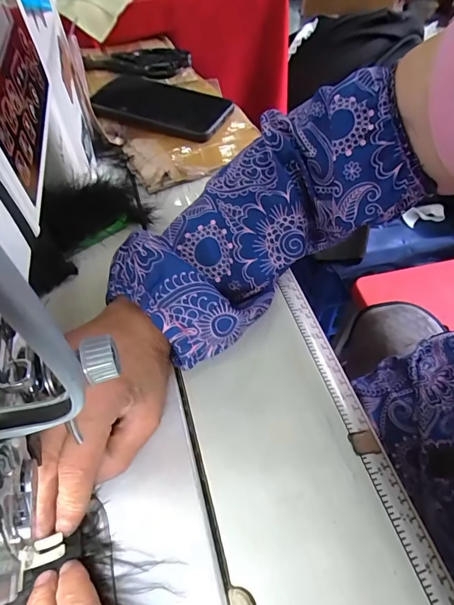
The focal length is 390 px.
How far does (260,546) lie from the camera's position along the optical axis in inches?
8.35

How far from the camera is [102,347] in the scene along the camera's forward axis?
0.142 meters

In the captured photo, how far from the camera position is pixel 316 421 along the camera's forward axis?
250 mm

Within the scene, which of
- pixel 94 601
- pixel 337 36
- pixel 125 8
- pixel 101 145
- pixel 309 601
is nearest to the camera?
pixel 94 601

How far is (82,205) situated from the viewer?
335 mm

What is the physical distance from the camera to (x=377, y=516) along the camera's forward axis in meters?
0.218

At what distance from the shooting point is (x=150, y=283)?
0.241 m

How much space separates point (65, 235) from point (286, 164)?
190 millimetres

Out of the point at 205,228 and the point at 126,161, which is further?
the point at 126,161

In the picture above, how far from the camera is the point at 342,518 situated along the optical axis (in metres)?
0.218

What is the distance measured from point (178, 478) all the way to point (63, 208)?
23.0 cm

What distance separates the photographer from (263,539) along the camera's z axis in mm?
214

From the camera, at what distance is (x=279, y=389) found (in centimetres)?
26.3

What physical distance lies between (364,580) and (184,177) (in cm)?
35.4

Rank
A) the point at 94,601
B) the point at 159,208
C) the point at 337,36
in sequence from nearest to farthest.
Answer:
1. the point at 94,601
2. the point at 159,208
3. the point at 337,36

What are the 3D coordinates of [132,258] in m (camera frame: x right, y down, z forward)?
(-0.061, -0.028, 0.253)

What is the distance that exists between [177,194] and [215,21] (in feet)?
1.336

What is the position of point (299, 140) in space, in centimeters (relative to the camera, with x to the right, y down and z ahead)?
(5.4, -12.2, 29.5)

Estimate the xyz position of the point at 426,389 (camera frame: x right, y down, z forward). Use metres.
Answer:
(0.212, 0.093, 0.417)

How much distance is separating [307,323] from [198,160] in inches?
8.50

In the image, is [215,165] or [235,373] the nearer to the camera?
[235,373]
